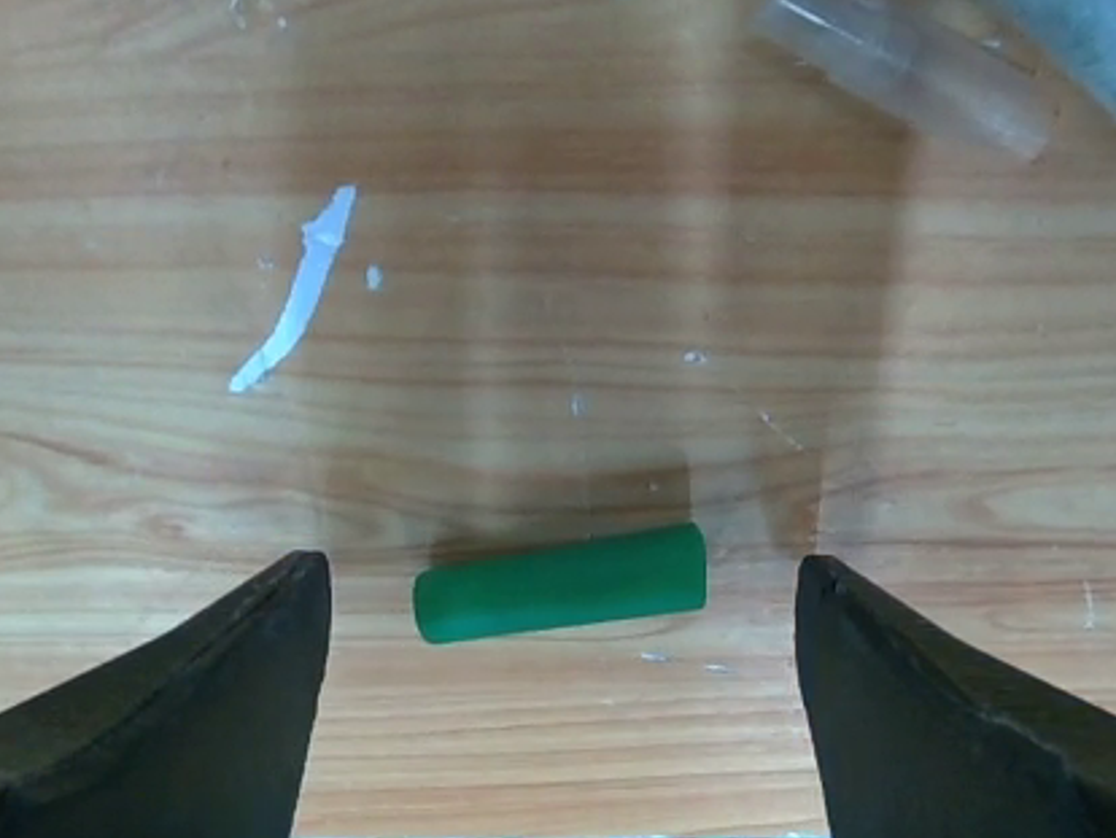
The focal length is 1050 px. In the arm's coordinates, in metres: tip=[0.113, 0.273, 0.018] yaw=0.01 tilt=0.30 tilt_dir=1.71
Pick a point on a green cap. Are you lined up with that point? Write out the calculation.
Green cap: pixel (556, 583)
Where the gripper would land: (524, 575)
Gap right in the picture ≈ 0.004 m
Gap up in the picture ≈ -0.001 m
Picture right, in the arm's axes = (cos(yaw), sin(yaw)) = (cos(0.01), sin(0.01)) = (1.000, 0.010)
Picture up, in the arm's axes = (-sin(yaw), cos(yaw)) = (-0.010, 1.000)
Move = gap right · picture right + gap up · picture up = 0.004 · (1.000, 0.010) + (-0.001) · (-0.010, 1.000) = (0.004, -0.001) m
Goal = tip + move = (0.113, 0.273) + (0.004, -0.001) = (0.117, 0.272) m
Length of the move = √(0.004² + (-0.001)²) = 0.004 m
Lined up (within 0.02 m)? 0.004 < 0.02, so yes
